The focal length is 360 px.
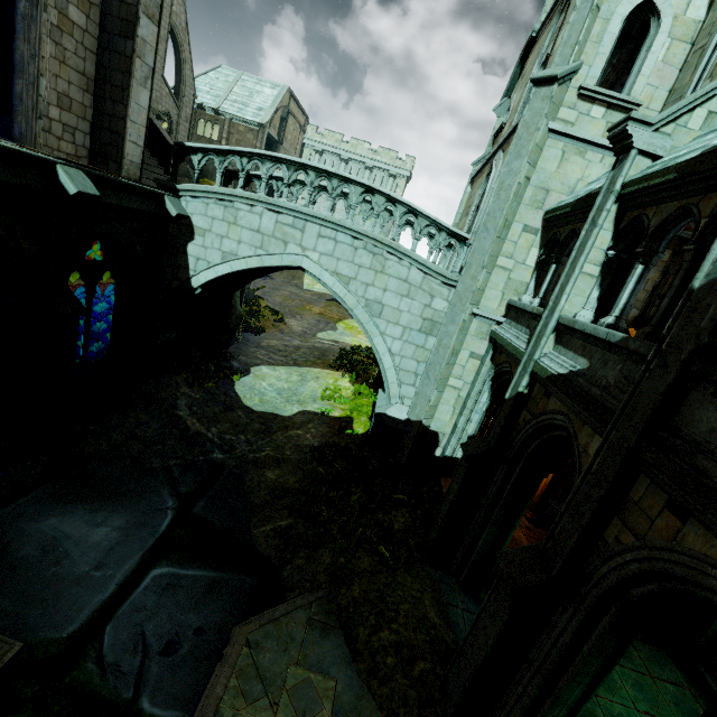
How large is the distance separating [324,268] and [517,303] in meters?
5.38

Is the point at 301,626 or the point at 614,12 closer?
the point at 301,626

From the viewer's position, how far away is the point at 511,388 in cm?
752

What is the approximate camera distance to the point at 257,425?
1214cm

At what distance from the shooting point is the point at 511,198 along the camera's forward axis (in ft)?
29.3

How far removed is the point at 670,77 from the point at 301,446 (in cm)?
1343

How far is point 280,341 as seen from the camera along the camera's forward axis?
69.2 feet

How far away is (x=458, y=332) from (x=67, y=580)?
32.3 ft

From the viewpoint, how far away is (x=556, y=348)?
265 inches

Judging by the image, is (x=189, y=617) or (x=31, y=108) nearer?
(x=189, y=617)

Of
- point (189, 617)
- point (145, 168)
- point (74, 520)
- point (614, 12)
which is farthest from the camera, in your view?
point (145, 168)

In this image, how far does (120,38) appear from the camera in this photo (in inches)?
376

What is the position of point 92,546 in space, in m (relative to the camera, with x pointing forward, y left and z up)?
(6.82, 5.06, -3.57)

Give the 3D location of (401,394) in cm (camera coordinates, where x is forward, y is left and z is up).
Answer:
(1133, -136, -115)

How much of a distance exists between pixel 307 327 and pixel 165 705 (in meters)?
21.7

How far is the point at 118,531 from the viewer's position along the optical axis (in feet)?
23.8

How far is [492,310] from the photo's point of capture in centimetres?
1012

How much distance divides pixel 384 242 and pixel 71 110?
9.05 metres

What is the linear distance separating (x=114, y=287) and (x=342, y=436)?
8174 mm

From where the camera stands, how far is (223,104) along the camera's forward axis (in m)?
42.6

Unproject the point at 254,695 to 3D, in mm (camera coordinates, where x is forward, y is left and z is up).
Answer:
(5203, 1504, -4886)

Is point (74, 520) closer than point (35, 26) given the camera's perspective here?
Yes

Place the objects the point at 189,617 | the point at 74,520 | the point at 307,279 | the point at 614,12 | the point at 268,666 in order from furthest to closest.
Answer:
1. the point at 307,279
2. the point at 614,12
3. the point at 74,520
4. the point at 189,617
5. the point at 268,666
